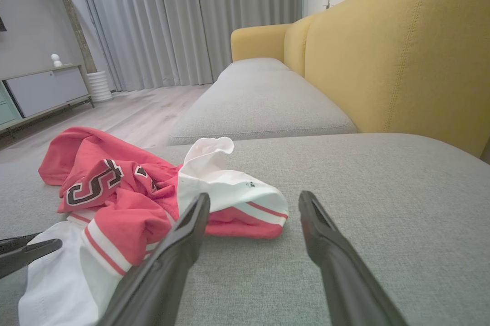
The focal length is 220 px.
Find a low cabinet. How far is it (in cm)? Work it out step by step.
Pixel: (15, 95)
Edges: (9, 77), (25, 122)
Size in the image = sqrt((25 - 9)**2 + (122 - 77)**2) = 48 px
Actual size ~ 37.8 cm
Depth = focal length * actual size / size in the image = 220 * 37.8 / 48 = 173.2 cm
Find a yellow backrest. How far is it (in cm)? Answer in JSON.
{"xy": [414, 68], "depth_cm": 47.9}
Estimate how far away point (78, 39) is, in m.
2.744
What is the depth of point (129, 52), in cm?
341.4
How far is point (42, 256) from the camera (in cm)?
19.2
